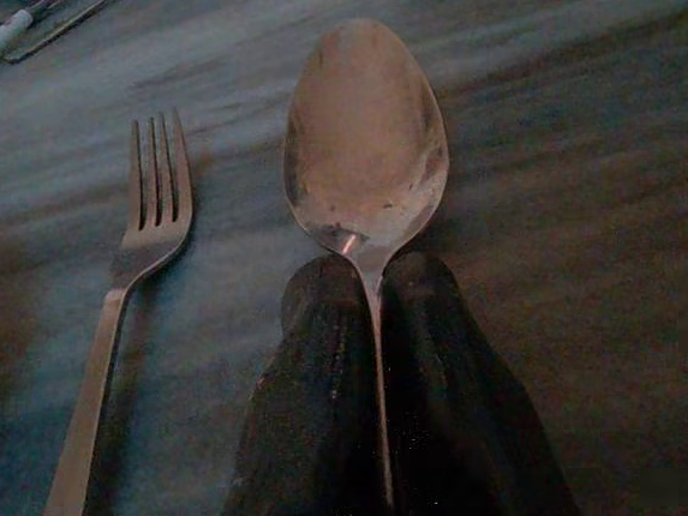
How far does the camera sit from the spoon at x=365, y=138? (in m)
0.125 m.
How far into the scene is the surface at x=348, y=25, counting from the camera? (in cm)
It's about 12.8 cm away.
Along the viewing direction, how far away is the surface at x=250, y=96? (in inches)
6.9 in.
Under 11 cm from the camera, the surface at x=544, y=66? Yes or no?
no
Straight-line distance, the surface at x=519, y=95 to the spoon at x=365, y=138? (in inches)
Straight line: 1.8 in.
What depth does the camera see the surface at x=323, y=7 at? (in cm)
It's roughly 21.3 cm from the lens.
